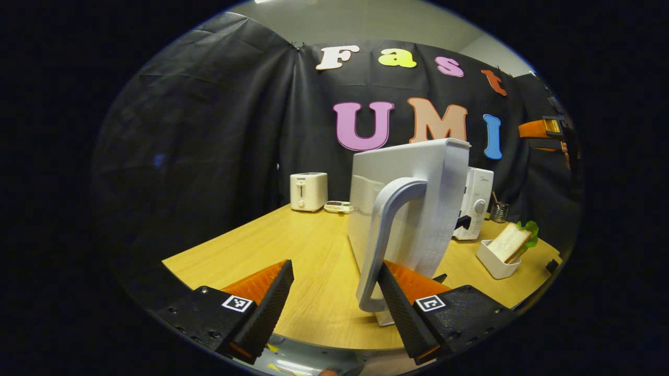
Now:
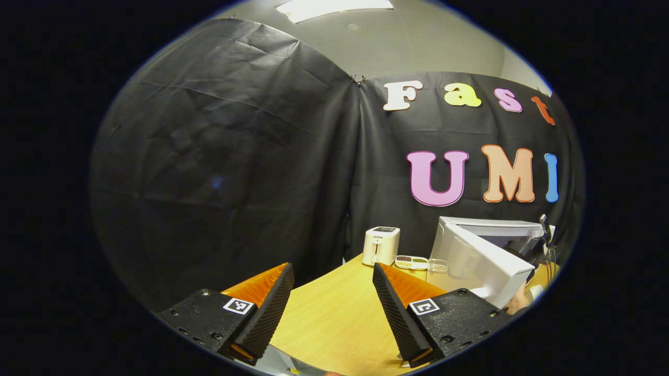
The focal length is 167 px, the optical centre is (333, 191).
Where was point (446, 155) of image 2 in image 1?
[371, 105]
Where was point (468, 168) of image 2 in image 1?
[393, 117]
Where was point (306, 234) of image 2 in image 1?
[234, 185]
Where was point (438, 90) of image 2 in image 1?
[374, 53]
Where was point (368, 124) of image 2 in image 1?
[299, 82]
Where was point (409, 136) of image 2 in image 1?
[336, 89]
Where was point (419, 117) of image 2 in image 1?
[349, 74]
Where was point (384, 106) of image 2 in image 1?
[317, 66]
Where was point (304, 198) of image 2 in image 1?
[229, 150]
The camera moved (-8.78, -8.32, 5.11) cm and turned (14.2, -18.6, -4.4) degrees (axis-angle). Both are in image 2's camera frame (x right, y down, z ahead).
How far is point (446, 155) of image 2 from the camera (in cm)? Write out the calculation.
Match in image 1: (371, 105)
Lens distortion: too large to triangulate
Depth ~ 66.4 cm
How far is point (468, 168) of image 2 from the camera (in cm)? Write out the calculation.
Match in image 1: (393, 117)
Lens distortion: too large to triangulate
Depth ~ 58.9 cm
